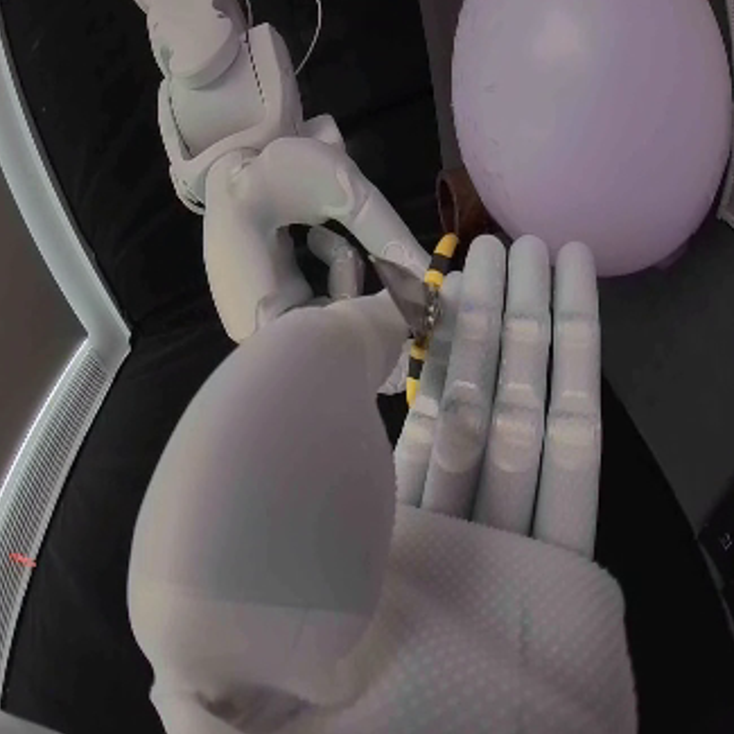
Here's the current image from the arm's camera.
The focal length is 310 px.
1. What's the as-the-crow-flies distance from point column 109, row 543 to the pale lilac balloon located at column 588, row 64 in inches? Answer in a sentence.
Between point column 109, row 543 and the pale lilac balloon located at column 588, row 64, the distance is 47 inches.
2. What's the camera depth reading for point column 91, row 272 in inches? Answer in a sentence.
The depth of point column 91, row 272 is 46 inches.
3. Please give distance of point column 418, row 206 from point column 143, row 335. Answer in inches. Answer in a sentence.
Between point column 418, row 206 and point column 143, row 335, the distance is 62 inches.
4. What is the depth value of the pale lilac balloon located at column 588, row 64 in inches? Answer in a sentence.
From the lens, the pale lilac balloon located at column 588, row 64 is about 3 inches away.
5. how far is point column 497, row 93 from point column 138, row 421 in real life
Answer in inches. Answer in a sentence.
The distance of point column 138, row 421 from point column 497, row 93 is about 54 inches.
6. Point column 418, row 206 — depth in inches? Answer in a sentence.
The image puts point column 418, row 206 at a depth of 47 inches.
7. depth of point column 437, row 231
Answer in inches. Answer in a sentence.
The distance from the camera to point column 437, row 231 is 46 inches.
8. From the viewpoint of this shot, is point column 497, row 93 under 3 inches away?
No.
